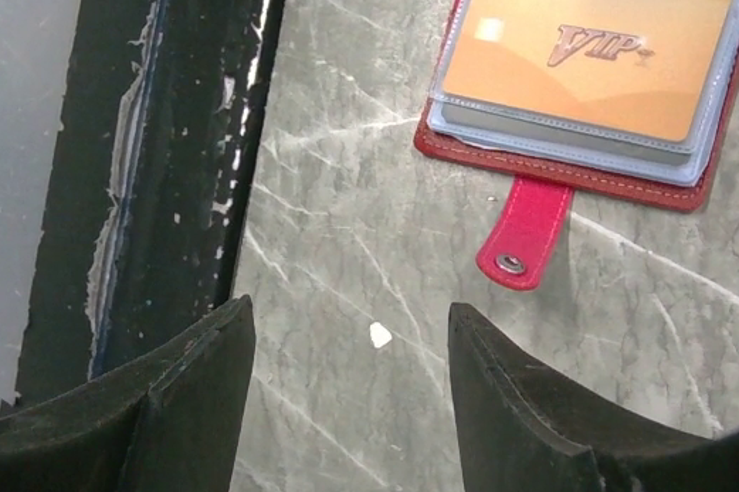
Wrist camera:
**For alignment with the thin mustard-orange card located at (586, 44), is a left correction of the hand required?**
No.

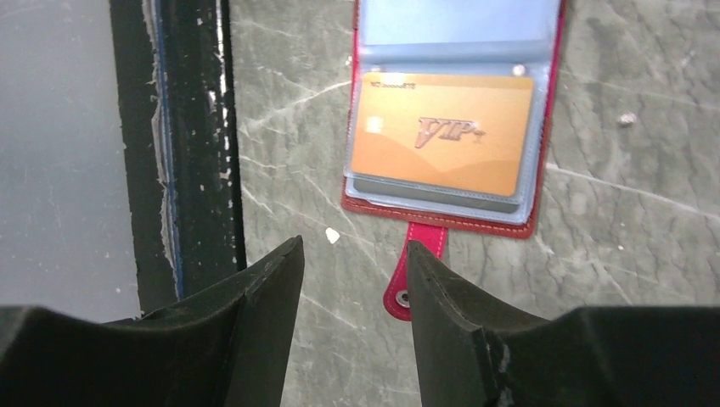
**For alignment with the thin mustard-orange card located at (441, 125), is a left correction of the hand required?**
No.

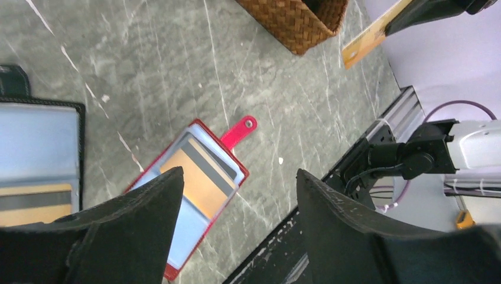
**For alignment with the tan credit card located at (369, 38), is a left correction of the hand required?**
No.

